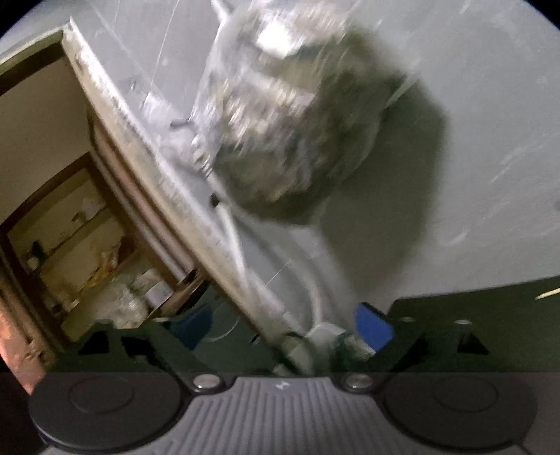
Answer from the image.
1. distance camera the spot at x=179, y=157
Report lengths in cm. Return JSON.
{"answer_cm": 49}
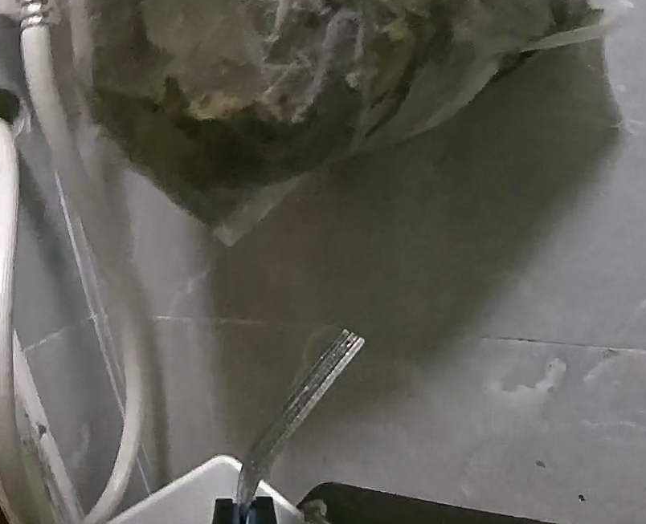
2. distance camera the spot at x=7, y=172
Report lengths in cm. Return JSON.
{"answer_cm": 41}
